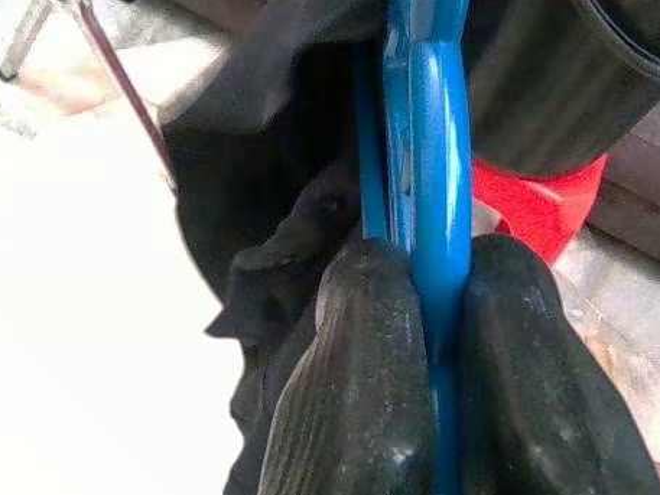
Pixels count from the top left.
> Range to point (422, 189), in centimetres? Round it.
8
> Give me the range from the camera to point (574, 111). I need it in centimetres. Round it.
52
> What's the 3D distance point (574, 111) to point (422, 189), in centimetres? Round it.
51
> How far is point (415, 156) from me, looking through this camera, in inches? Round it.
3
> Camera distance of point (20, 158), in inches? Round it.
40
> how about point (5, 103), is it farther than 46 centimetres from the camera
yes
